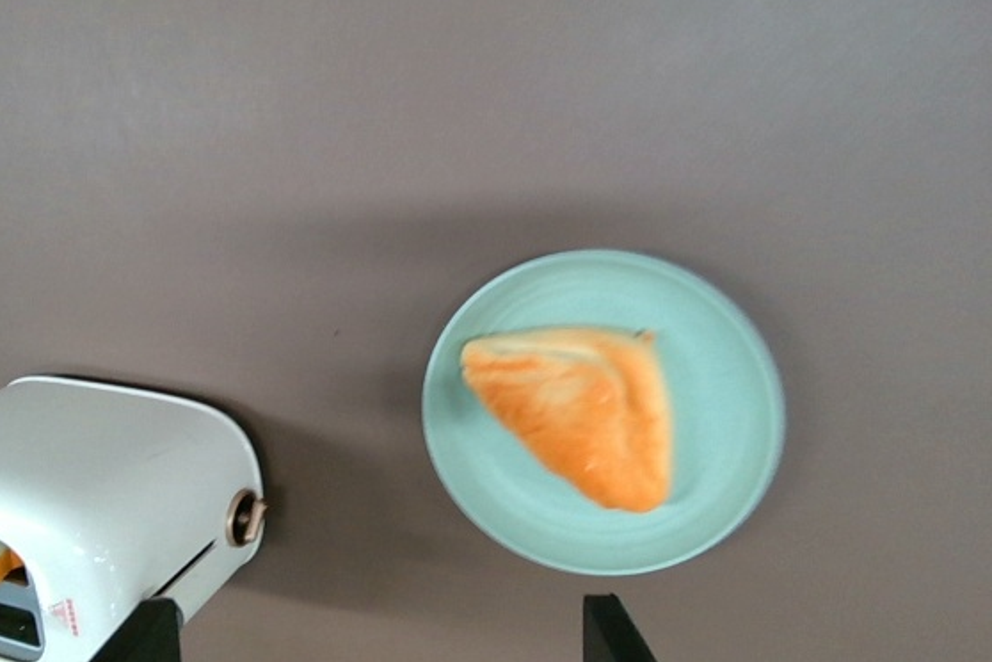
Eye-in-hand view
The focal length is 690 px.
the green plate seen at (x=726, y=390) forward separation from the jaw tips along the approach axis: 225 millimetres
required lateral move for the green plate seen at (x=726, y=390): Right
